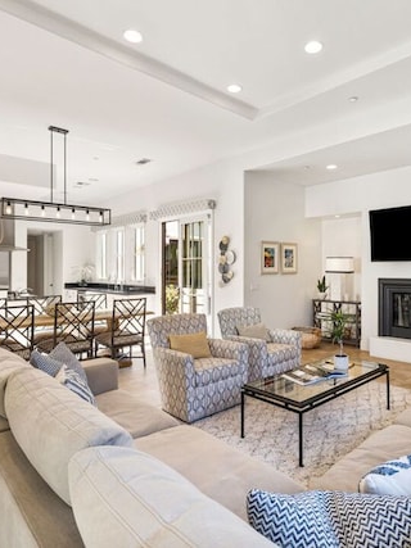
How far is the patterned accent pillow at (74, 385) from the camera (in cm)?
208.4
